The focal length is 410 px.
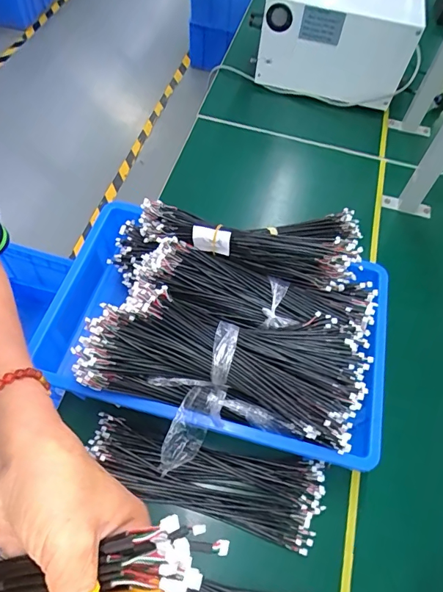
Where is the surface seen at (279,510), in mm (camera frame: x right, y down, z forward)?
(70, 257, 493)

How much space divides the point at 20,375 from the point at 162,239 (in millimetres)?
358

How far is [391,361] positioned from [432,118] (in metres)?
0.69

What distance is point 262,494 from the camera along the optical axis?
0.50 m

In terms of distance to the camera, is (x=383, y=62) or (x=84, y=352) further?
(x=383, y=62)

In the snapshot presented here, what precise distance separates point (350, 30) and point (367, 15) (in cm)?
3.5

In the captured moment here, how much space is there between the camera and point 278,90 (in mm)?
884

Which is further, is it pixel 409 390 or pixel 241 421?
pixel 409 390

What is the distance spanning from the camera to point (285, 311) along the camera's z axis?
0.53m

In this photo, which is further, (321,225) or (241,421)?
(321,225)

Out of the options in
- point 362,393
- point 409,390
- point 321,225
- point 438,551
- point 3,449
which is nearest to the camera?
point 3,449

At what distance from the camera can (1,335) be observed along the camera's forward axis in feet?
0.88

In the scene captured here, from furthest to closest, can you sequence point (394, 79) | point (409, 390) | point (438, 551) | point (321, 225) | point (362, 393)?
point (394, 79) > point (321, 225) > point (409, 390) > point (438, 551) > point (362, 393)

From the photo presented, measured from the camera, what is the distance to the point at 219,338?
0.49 m

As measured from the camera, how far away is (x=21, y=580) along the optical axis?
0.651 feet

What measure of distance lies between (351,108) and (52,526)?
948mm

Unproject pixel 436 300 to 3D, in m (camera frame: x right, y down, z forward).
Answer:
(0.352, 0.007, 0.671)

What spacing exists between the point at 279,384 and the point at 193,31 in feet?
8.66

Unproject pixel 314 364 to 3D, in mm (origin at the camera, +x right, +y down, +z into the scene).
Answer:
(108, 80, 478)

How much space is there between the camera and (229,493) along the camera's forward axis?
1.641 ft

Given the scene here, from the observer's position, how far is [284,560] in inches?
18.51

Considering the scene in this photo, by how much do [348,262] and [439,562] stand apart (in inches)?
15.10

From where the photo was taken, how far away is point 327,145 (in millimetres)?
846
